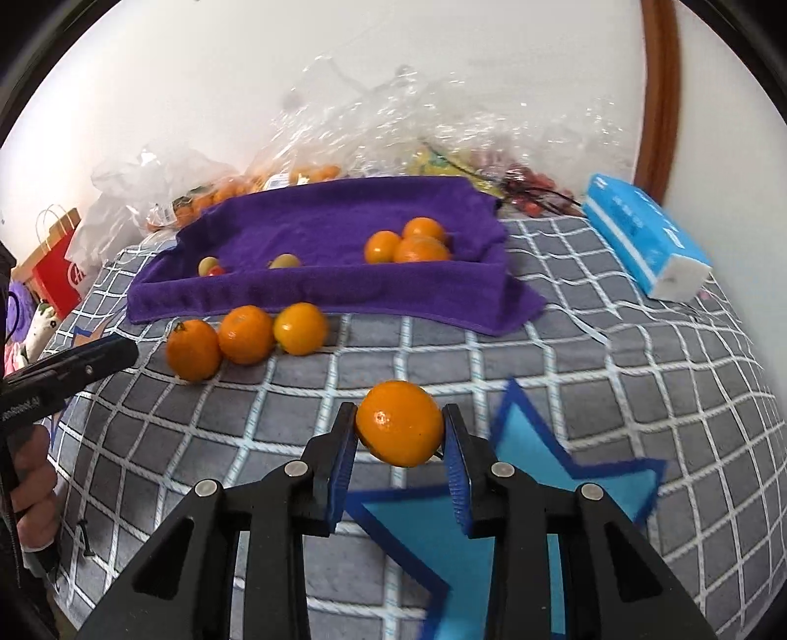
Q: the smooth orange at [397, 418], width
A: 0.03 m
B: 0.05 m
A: A
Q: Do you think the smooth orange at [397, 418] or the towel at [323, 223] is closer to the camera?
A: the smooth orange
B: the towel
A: A
